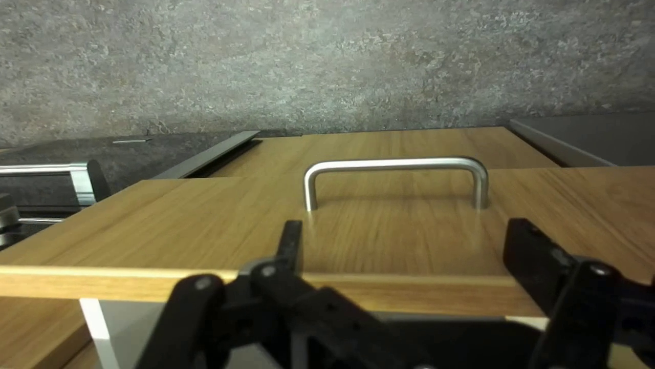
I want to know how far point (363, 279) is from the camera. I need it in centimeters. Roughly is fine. about 16 cm
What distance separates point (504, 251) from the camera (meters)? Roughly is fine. about 0.16 m
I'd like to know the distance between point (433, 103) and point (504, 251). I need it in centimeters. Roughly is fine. about 79 cm
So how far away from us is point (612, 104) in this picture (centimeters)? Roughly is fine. about 84 cm
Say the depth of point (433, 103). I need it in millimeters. about 901 mm
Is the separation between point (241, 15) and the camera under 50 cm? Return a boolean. false
